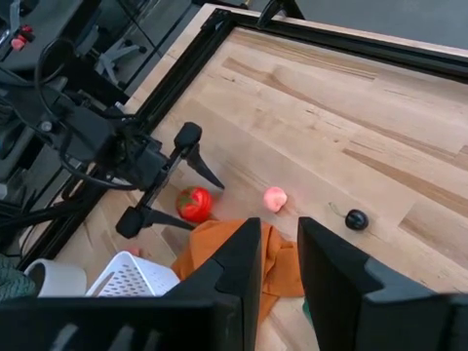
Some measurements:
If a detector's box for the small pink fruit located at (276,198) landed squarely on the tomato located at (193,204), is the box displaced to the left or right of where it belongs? left
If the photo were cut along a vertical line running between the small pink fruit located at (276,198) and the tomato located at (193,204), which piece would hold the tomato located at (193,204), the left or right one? left
